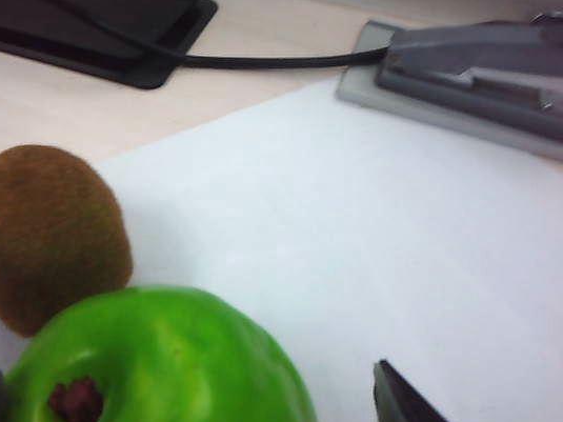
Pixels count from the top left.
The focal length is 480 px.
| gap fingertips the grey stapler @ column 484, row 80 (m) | 0.248 |
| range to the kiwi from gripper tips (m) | 0.077 |
